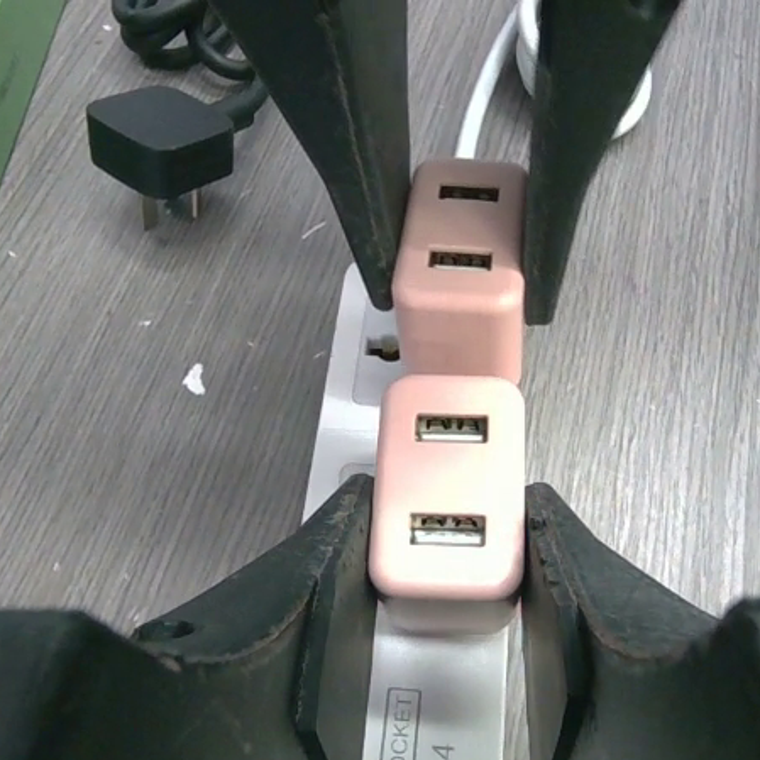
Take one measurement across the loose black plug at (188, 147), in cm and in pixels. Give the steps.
True span ≈ 3.9 cm
Edges: (104, 168), (234, 136)
Span in the image = √((234 − 104)² + (168 − 136)²) = 134 px
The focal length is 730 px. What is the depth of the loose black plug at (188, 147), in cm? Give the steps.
Distance from the camera = focal length × true span ÷ span in the image = 730 × 3.9 ÷ 134 = 21.2 cm
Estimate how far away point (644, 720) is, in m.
0.052
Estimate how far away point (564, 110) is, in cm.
10.8
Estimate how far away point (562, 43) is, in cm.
9.9
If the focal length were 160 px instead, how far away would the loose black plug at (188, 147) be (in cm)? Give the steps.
Distance from the camera = focal length × true span ÷ span in the image = 160 × 3.9 ÷ 134 = 4.7 cm
